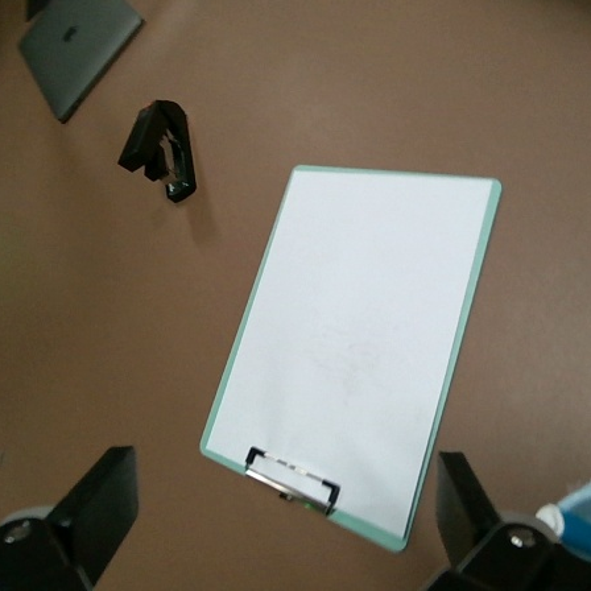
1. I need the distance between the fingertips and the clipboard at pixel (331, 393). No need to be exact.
roughly 286 millimetres
